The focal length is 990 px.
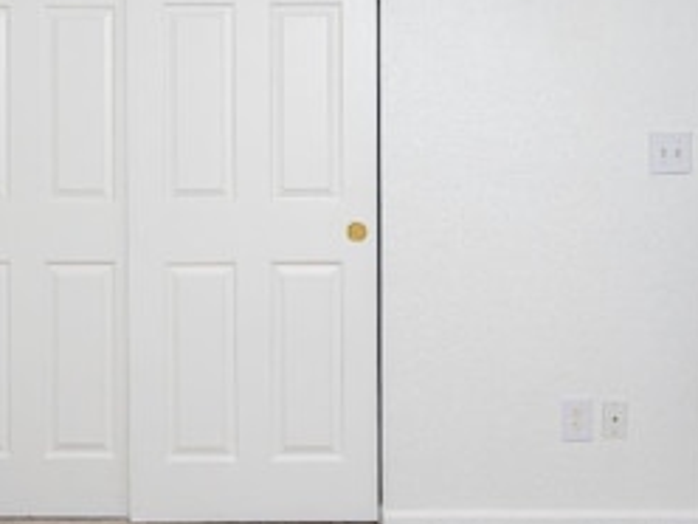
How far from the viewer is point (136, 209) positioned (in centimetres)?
296

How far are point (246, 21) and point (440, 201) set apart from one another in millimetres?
787

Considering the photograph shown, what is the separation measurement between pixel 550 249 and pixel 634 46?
2.11 ft

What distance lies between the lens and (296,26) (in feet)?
9.43

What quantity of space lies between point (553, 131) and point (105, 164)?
4.43ft

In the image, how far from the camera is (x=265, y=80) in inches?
114

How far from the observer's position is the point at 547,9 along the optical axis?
2824 millimetres

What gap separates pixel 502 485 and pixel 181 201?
127cm

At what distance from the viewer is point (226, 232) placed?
9.77 ft

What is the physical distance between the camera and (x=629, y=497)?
9.89ft

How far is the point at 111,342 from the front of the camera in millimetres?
3074

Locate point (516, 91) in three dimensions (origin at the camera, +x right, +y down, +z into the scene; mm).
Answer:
(493, -503, 2864)

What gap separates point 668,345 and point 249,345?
124 centimetres

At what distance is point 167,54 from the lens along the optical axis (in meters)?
2.89

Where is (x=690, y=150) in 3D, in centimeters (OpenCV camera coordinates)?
(100, -33, 287)

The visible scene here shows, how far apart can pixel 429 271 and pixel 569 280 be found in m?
0.42

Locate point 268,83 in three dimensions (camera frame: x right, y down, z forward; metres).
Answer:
(-0.24, -0.54, 2.90)

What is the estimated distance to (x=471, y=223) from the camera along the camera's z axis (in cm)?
292
